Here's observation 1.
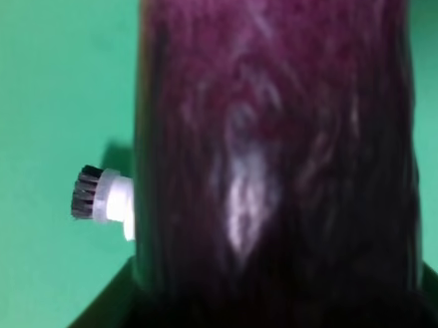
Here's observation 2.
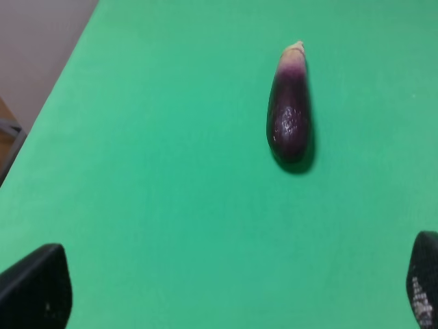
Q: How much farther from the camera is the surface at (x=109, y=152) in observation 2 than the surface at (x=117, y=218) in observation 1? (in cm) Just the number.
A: 13.7
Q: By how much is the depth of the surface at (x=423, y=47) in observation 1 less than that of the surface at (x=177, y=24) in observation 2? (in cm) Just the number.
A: 23.6
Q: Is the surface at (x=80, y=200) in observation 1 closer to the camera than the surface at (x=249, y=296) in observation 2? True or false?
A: true
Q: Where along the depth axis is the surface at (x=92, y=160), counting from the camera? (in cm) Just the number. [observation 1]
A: 31.2
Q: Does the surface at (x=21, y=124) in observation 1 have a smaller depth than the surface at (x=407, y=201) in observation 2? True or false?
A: true
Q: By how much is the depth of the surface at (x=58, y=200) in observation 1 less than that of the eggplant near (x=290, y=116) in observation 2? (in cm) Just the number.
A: 7.5
